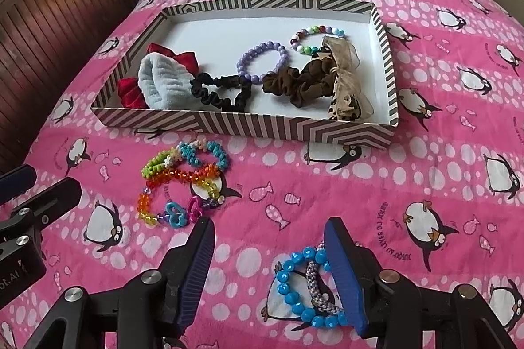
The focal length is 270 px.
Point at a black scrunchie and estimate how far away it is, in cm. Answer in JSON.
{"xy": [209, 97], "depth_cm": 25.5}
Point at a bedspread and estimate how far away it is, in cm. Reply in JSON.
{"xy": [473, 169], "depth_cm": 21.3}
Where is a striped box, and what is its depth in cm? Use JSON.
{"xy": [347, 133], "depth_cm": 22.6}
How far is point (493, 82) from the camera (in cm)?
26.6
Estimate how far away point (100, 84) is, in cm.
34.4
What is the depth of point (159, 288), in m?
0.072
